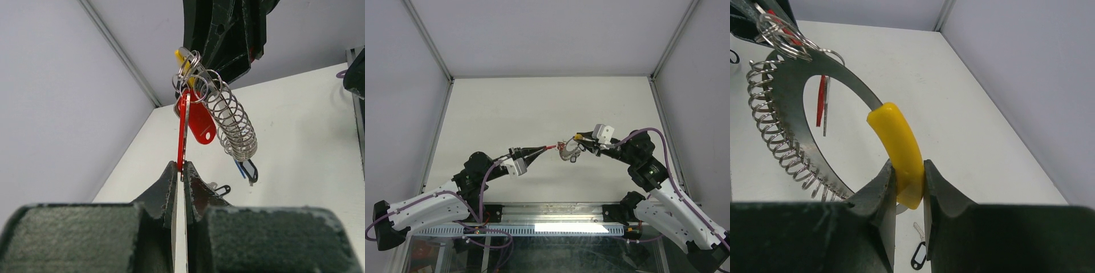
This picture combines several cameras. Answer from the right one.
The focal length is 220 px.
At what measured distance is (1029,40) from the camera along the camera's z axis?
631 millimetres

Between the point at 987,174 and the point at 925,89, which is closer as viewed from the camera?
the point at 987,174

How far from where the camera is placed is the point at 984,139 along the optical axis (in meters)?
0.62

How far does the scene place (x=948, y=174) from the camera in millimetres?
506

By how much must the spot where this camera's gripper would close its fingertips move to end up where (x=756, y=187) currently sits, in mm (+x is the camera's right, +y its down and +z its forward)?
(-254, 63, 208)

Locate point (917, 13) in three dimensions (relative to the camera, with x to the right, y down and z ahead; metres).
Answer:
(0.015, -0.483, 0.852)

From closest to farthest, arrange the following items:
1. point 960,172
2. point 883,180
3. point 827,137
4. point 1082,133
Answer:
point 883,180, point 827,137, point 960,172, point 1082,133

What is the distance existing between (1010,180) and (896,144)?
1.757 ft

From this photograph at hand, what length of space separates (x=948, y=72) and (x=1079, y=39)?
359mm

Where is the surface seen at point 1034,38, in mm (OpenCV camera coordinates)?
(341, -279, 617)

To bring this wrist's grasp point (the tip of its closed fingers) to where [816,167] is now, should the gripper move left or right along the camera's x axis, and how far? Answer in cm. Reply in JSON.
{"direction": "left", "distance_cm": 6.6}

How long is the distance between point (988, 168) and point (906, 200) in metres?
0.47

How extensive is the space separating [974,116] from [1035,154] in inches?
8.55

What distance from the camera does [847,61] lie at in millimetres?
607

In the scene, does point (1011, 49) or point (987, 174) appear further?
point (1011, 49)

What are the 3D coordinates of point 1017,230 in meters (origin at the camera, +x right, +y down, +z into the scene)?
(0.015, 0.013, 0.032)

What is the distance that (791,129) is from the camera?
0.13 m

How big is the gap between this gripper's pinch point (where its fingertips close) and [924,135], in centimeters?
40.0

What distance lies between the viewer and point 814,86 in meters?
0.52

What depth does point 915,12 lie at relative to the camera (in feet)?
2.78

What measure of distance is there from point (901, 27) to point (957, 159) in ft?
2.01

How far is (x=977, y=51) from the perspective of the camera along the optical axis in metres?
0.79

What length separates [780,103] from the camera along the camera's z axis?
0.396ft

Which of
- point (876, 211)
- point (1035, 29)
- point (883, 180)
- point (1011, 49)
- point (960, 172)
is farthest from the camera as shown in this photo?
point (1011, 49)

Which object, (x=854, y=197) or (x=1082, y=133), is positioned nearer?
(x=854, y=197)

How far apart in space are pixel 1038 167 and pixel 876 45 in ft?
2.00

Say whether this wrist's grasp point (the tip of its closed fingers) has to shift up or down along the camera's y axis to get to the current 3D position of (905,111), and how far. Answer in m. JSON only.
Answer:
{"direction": "up", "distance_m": 0.085}
